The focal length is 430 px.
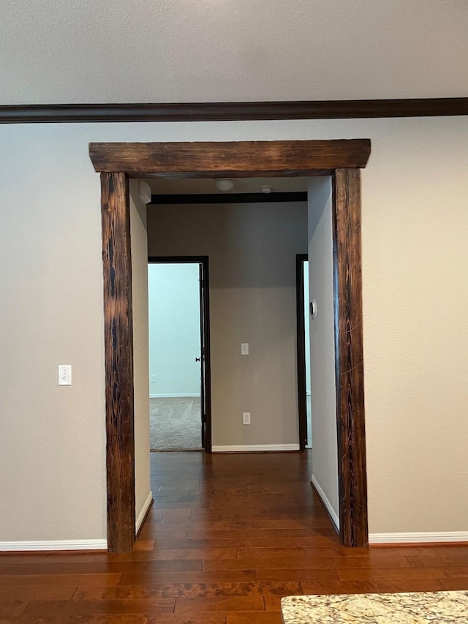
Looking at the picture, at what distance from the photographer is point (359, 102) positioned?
2.43m

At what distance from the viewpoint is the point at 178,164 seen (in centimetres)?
249

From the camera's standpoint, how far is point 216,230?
4.40 m

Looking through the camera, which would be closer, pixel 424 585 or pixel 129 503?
pixel 424 585

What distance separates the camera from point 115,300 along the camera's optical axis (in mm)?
2473

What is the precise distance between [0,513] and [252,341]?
8.50 ft

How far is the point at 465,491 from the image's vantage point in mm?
2490

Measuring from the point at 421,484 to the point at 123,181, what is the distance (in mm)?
2470

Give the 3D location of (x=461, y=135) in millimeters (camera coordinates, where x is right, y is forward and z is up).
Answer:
(1326, 2498, 1029)

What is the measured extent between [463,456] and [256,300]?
2401mm

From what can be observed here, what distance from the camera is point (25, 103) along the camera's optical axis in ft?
7.89

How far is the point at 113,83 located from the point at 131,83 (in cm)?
10

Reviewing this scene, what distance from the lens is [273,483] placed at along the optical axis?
3.46 metres

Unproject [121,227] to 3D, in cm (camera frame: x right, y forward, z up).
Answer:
(-65, 247, 49)

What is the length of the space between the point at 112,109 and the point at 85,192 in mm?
491

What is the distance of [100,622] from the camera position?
1.89m

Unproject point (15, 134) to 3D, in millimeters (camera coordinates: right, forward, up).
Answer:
(-1279, 2506, 1041)

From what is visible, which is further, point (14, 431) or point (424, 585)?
point (14, 431)

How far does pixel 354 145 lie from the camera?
2473mm

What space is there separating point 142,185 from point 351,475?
2279 millimetres

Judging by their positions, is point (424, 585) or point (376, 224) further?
point (376, 224)
